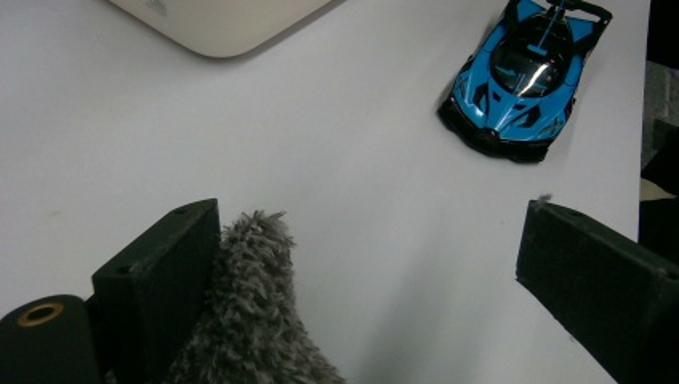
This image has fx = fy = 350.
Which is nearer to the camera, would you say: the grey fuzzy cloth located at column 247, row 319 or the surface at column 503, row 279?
The grey fuzzy cloth located at column 247, row 319.
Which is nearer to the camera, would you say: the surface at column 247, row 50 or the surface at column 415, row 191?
The surface at column 415, row 191.
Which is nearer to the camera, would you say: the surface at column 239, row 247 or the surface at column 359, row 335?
The surface at column 239, row 247.
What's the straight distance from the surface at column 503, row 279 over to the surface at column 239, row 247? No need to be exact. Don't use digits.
Thirteen centimetres.
